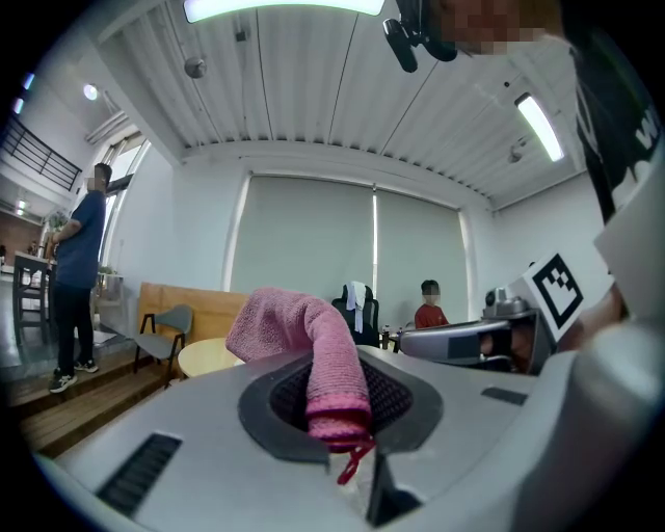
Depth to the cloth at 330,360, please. 0.07 metres
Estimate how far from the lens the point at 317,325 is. 0.10 metres
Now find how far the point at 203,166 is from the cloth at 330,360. 2.93 metres
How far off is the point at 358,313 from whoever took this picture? 1.56 metres
